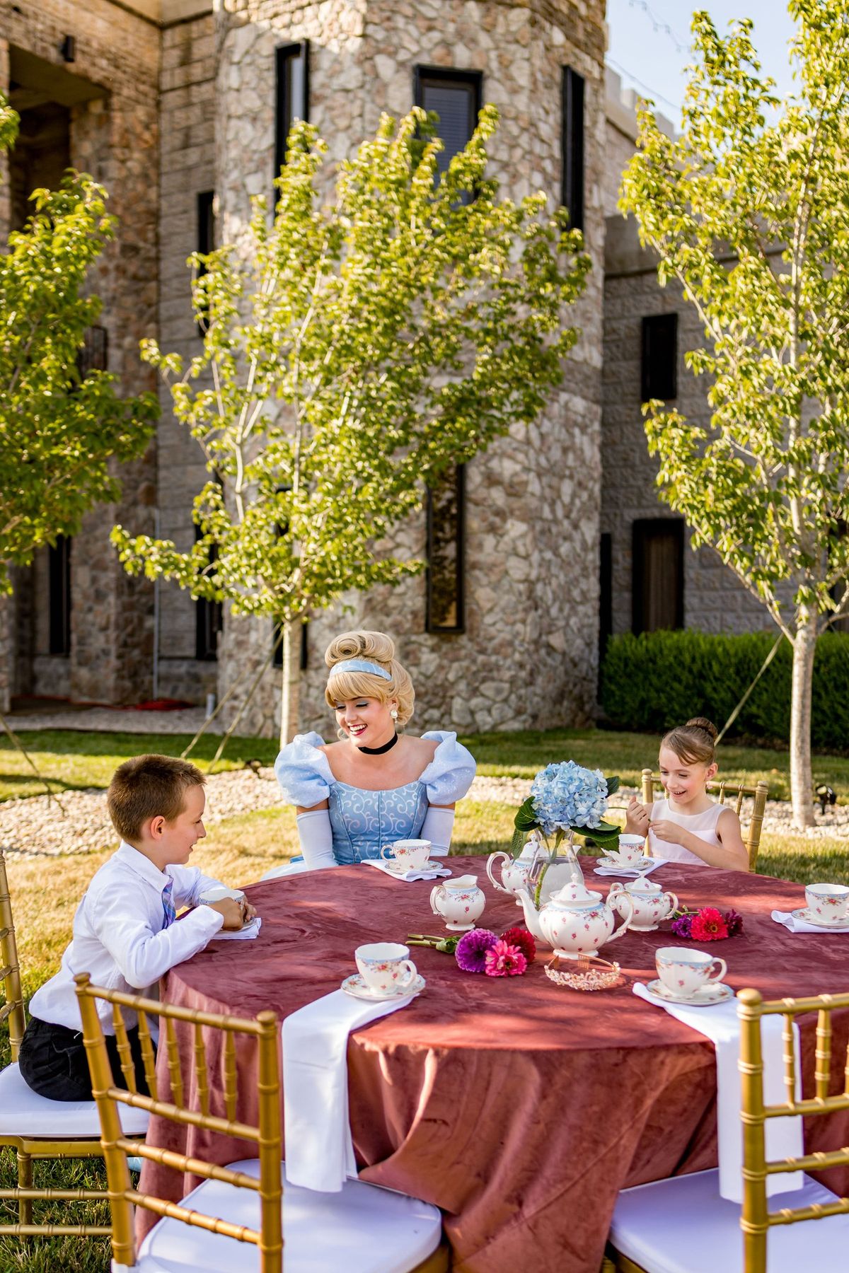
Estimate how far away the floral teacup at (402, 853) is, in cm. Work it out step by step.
Opposite edges: (381, 857), (429, 855)
True span ≈ 14.9 cm
Span in pixels = sqrt((429 - 381)^2 + (857 - 855)^2) = 48 px
Focal length ≈ 1110 px
Depth = focal length * true span / span in pixels = 1110 * 14.9 / 48 = 344.6 cm
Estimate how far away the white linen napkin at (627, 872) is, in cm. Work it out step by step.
Opposite edges: (594, 868), (668, 862)
True span ≈ 23.3 cm
Span in pixels = sqrt((668 - 594)^2 + (868 - 862)^2) = 74 px
Depth = focal length * true span / span in pixels = 1110 * 23.3 / 74 = 349.5 cm
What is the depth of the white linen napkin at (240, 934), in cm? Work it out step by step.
Opposite edges: (213, 938), (261, 921)
True span ≈ 12.7 cm
Span in pixels = sqrt((261 - 213)^2 + (938 - 921)^2) = 51 px
Depth = focal length * true span / span in pixels = 1110 * 12.7 / 51 = 276.4 cm
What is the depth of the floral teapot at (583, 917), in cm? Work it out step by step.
Opposite edges: (524, 914), (633, 914)
True span ≈ 24.8 cm
Span in pixels = 633 - 524 = 109 px
Depth = focal length * true span / span in pixels = 1110 * 24.8 / 109 = 252.6 cm
